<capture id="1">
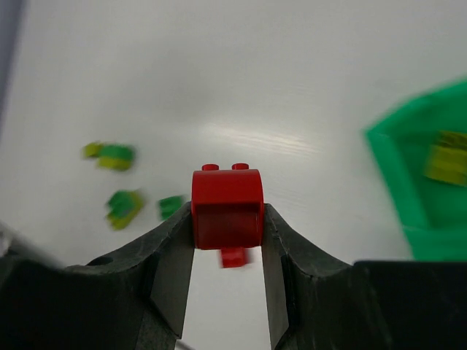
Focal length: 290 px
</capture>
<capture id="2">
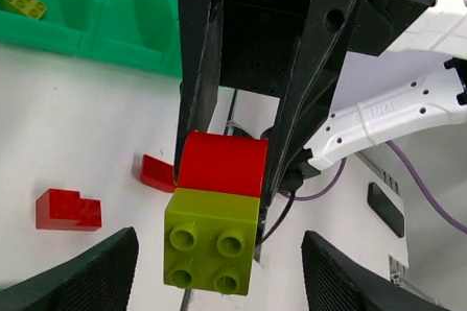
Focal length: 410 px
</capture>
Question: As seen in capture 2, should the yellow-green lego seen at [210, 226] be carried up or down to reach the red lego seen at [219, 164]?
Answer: up

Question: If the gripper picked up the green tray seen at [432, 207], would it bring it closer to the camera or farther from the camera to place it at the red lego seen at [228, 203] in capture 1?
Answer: closer

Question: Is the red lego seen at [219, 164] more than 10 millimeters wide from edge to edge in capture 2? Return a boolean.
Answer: True

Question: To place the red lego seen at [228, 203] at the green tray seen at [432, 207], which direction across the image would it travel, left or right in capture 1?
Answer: right

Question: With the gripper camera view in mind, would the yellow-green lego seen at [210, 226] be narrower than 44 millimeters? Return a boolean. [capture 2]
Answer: True

